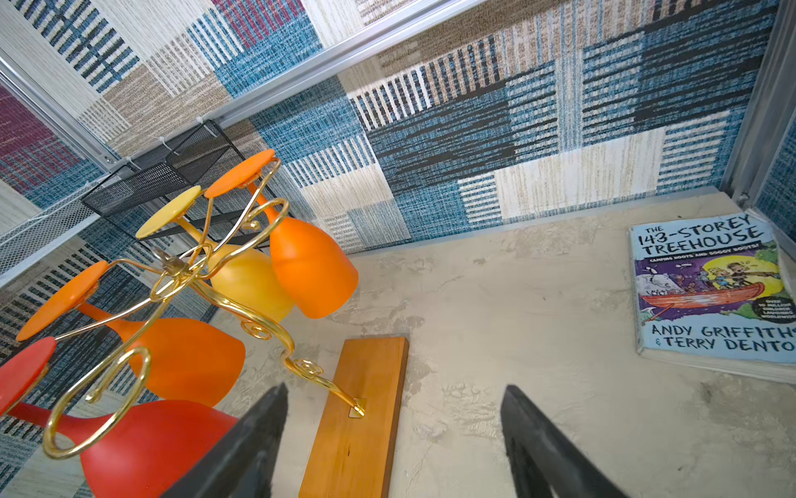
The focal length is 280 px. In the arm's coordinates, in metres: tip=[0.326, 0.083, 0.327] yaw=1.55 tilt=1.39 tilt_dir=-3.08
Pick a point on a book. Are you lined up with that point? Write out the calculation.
Book: at (717, 310)
Where the gripper would land, going straight down: below the image
Gap right in the image ≈ 0.276 m
Gap up in the image ≈ 0.165 m
Image right, in the arm's axes = (cos(yaw), sin(yaw)) = (cos(1.55), sin(1.55)) = (0.021, 1.000)
Image up, in the arm's axes = (-sin(yaw), cos(yaw)) = (-1.000, 0.021)
Move = gap right × image right + gap up × image up = 0.276 × (0.021, 1.000) + 0.165 × (-1.000, 0.021) = (-0.159, 0.279) m
New position = tip + move = (0.326, 0.083) + (-0.159, 0.279) = (0.167, 0.362) m
Distance to move = √((-0.159)² + 0.279²) = 0.321 m
Lined up (within 0.02 m)? 0.321 ≥ 0.02, so no
